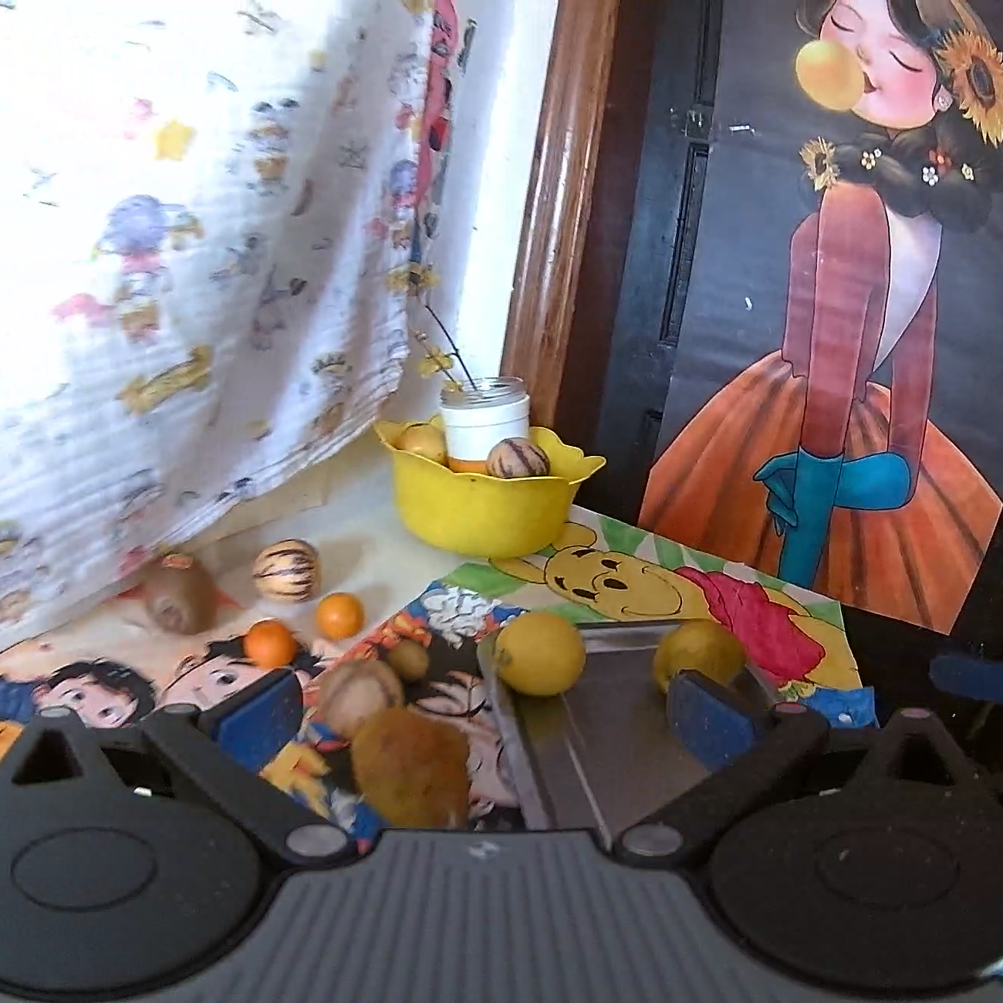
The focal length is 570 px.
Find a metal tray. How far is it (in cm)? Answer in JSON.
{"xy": [593, 757], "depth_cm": 31.3}
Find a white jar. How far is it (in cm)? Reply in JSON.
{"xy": [486, 412], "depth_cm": 48.6}
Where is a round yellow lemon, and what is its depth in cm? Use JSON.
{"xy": [538, 653], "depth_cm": 34.0}
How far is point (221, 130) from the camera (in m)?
0.247
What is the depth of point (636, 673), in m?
0.394
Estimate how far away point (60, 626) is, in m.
0.304
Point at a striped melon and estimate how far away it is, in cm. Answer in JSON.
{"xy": [285, 569], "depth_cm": 39.4}
